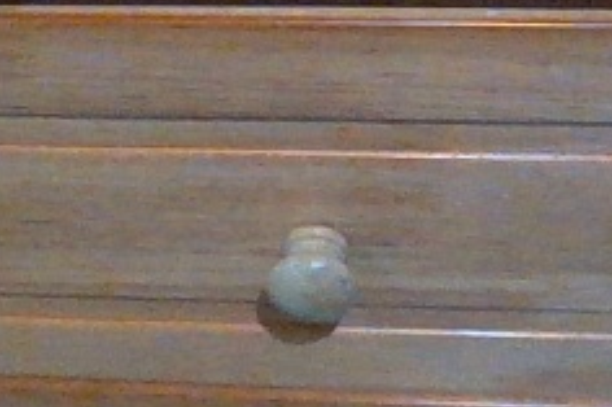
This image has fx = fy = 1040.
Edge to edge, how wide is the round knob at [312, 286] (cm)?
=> 2.1 cm
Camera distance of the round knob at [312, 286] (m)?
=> 0.272 m
